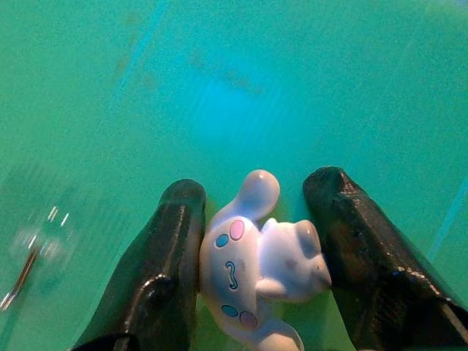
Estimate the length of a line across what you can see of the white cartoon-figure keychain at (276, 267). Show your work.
Actual size ≈ 3.7 cm
Opposite edges: (204, 238), (328, 289)
Size in pixels = √((328 − 204)² + (289 − 238)²) = 134 px
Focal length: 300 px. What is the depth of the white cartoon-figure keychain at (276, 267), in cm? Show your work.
Depth = focal length × actual size ÷ size in pixels = 300 × 3.7 ÷ 134 = 8.3 cm
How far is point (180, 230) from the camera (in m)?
0.071
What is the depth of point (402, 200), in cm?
10.4
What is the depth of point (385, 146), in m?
0.107
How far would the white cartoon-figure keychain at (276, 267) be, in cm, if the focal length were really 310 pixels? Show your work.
Depth = focal length × actual size ÷ size in pixels = 310 × 3.7 ÷ 134 = 8.6 cm
